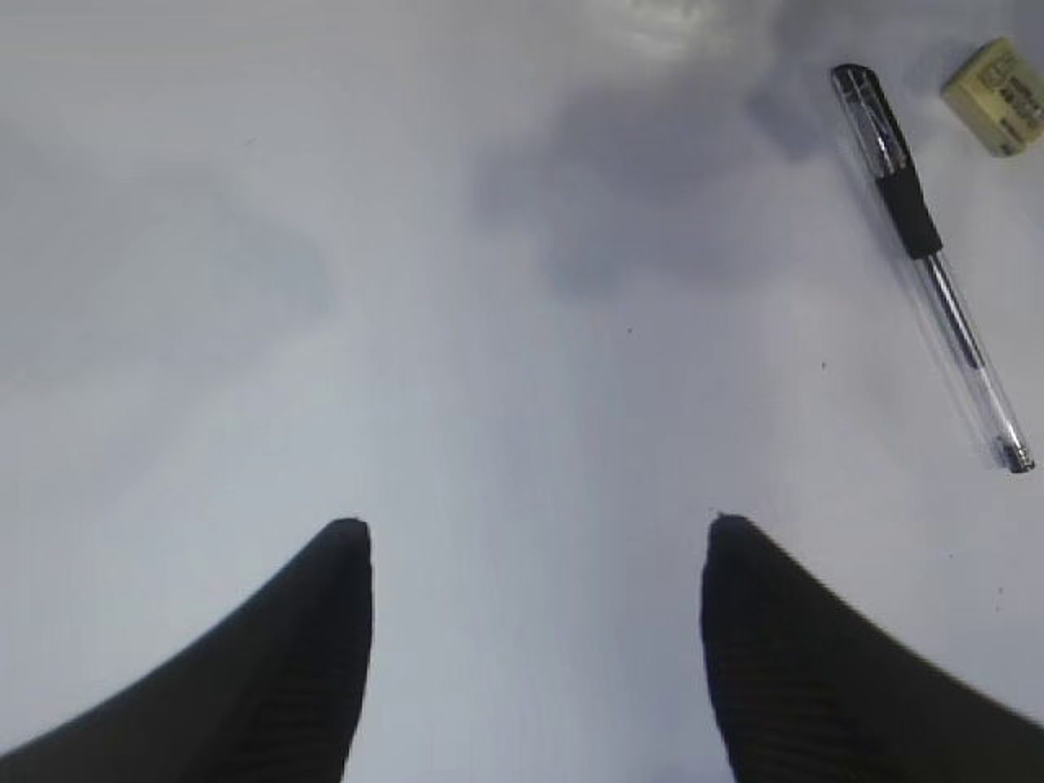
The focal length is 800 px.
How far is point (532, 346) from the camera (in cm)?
26.3
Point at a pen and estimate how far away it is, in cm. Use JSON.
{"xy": [886, 154], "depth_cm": 26.3}
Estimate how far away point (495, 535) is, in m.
0.266
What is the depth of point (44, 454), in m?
0.250
